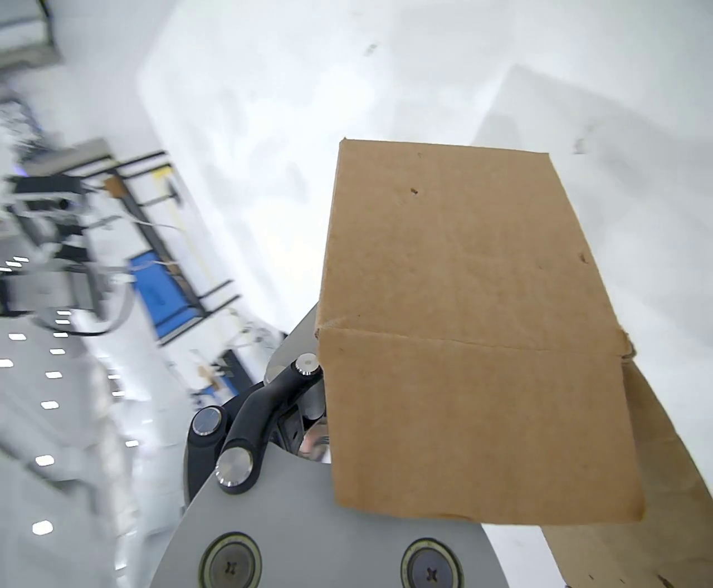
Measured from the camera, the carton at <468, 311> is 6.0cm away.
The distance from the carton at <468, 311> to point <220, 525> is 6.6cm.
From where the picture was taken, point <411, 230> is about 7.3cm away.
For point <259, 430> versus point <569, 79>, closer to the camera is point <259, 430>.
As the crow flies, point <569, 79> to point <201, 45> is 39.2cm.
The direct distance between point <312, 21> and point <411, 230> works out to 24.6cm.
